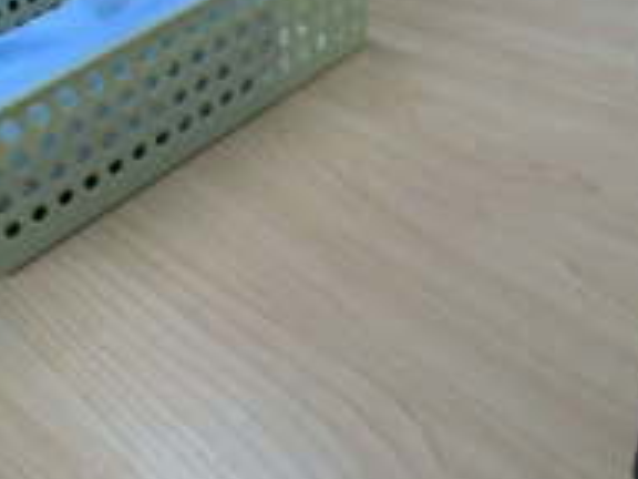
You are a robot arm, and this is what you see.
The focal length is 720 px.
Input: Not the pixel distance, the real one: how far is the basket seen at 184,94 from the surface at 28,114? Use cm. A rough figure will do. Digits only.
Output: 9
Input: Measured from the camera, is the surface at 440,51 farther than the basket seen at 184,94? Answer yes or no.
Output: yes
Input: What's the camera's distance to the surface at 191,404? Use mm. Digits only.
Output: 264
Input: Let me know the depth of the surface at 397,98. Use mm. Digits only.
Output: 415
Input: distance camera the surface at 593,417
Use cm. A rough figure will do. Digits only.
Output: 25
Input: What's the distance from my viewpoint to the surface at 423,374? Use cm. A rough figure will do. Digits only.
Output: 27
